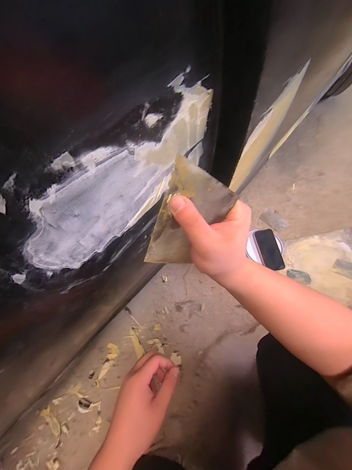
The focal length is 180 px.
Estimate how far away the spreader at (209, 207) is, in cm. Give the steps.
Edges: (184, 156), (149, 263)
Actual size across the line of sight ≈ 12.7 cm
Size in the image = √((184 - 149)² + (263 - 156)²) = 113 px
Distance from the camera = focal length × actual size / size in the image = 180 × 12.7 / 113 = 20.2 cm
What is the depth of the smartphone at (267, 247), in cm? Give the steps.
Edges: (263, 229), (277, 270)
Actual size across the line of sight ≈ 16.4 cm
Size in the image = √((277 - 263)² + (270 - 229)²) = 43 px
Distance from the camera = focal length × actual size / size in the image = 180 × 16.4 / 43 = 68.7 cm
